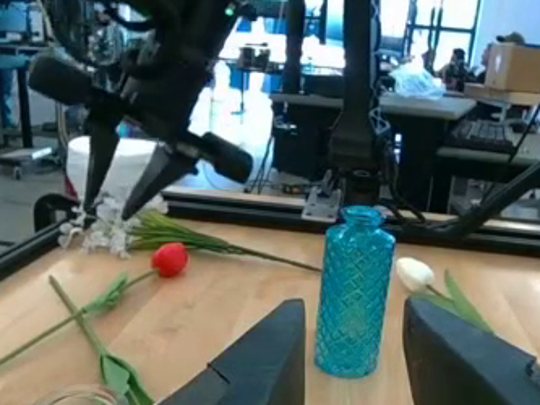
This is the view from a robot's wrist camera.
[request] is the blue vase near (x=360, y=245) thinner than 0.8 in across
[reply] no
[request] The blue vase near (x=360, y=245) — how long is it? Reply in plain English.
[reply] Looks like 5.4 in.
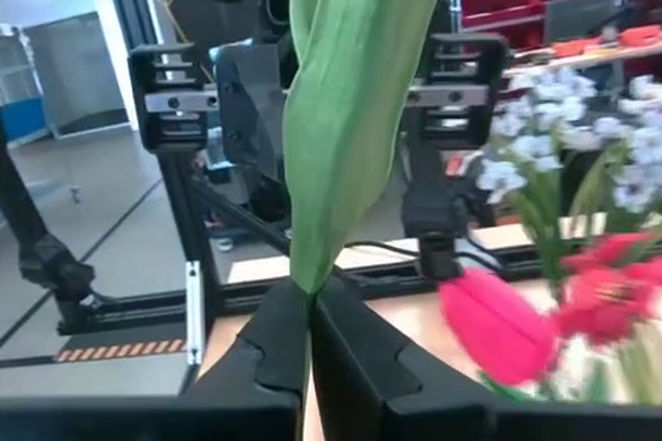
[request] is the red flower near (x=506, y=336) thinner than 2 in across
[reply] yes
